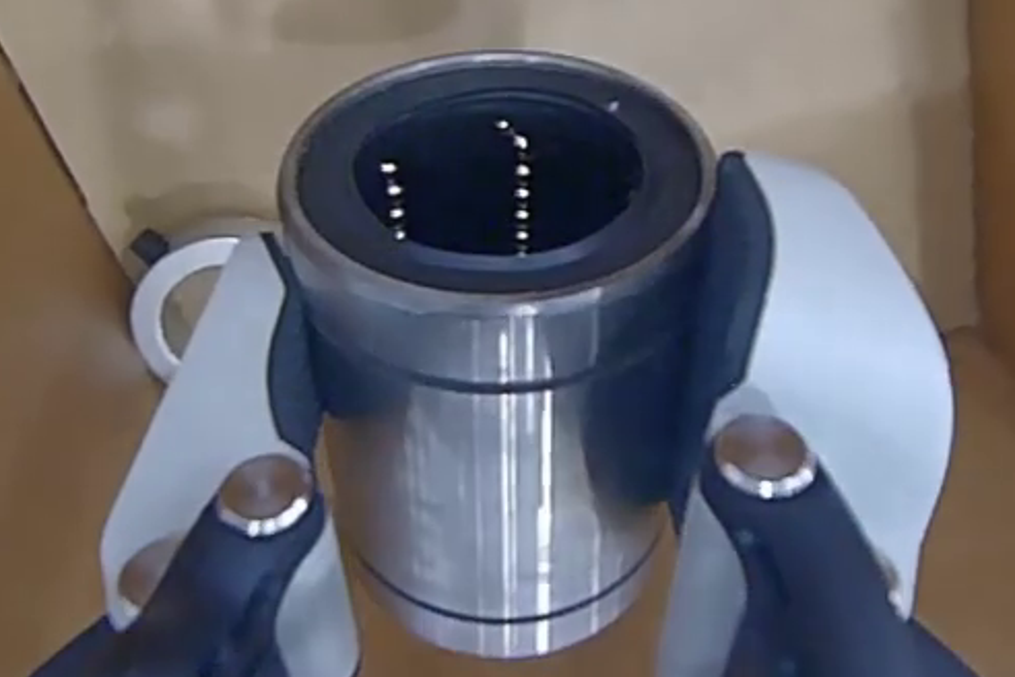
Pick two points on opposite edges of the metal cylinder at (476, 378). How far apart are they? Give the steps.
Real span: about 7.8 cm
Edges: (448, 647), (510, 52)
Span in pixels = sqrt((510 - 448)^2 + (647 - 52)^2) = 598 px
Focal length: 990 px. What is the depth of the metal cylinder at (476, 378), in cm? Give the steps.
Distance from the camera = focal length * real span / span in pixels = 990 * 7.8 / 598 = 12.9 cm
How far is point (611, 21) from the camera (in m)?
0.228
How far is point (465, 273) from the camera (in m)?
0.097
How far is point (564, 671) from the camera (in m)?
0.226
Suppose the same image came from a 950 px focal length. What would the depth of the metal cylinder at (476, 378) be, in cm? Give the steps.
Distance from the camera = focal length * real span / span in pixels = 950 * 7.8 / 598 = 12.4 cm
